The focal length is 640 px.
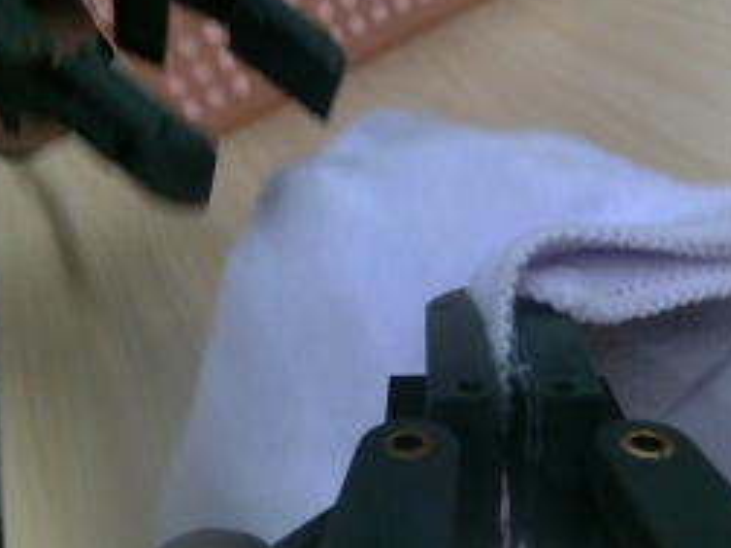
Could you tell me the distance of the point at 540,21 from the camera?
357 millimetres

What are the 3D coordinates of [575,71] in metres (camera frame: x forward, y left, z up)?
(0.312, -0.105, 0.101)

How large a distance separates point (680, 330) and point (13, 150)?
0.23 metres

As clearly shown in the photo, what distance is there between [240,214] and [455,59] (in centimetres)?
14.9

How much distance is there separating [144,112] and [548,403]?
118 millimetres

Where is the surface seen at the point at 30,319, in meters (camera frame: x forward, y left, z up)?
(0.312, 0.155, -0.022)

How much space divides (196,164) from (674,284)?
109mm

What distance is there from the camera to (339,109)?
1.180ft

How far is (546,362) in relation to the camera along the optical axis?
3.20 inches

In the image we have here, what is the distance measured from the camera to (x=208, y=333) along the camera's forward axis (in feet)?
0.86

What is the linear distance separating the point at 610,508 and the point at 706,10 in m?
0.33

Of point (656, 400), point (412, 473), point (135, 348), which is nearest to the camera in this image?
point (412, 473)

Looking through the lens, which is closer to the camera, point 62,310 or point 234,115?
point 62,310

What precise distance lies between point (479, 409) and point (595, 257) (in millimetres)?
52

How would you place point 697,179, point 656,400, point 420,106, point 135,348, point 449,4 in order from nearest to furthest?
point 656,400 < point 697,179 < point 135,348 < point 420,106 < point 449,4

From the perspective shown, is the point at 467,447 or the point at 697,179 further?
the point at 697,179

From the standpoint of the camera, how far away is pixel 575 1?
0.36 metres

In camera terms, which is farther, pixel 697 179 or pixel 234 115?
pixel 234 115

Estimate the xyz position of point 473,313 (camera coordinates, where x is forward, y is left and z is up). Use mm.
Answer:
(103, -18, -6)

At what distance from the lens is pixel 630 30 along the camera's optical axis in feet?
1.06

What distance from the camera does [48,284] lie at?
328 millimetres

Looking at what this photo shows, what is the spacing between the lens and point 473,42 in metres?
0.36

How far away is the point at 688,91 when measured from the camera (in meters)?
0.27
